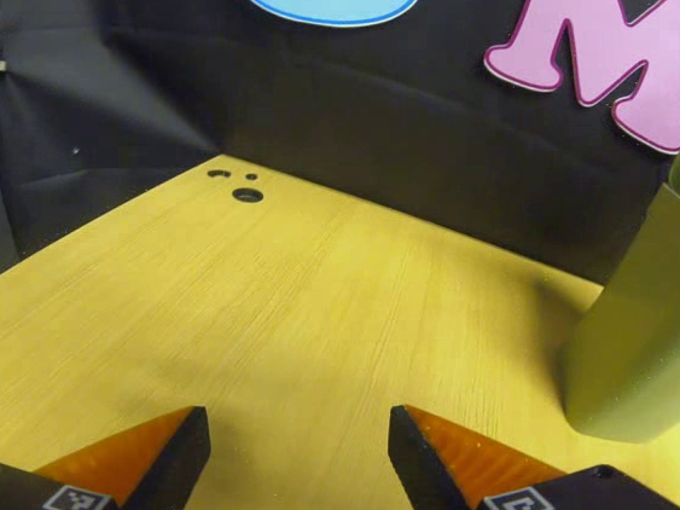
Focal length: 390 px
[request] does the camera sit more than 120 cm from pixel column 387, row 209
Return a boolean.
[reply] False
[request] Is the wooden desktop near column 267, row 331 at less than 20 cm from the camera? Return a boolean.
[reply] False
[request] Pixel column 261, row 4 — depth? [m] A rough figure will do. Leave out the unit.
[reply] 0.47
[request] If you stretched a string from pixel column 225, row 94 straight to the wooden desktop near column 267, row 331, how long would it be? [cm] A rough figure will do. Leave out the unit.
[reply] 48
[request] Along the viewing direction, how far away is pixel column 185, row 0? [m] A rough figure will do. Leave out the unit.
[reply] 0.48
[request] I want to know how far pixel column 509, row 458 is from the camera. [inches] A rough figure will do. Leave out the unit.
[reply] 4
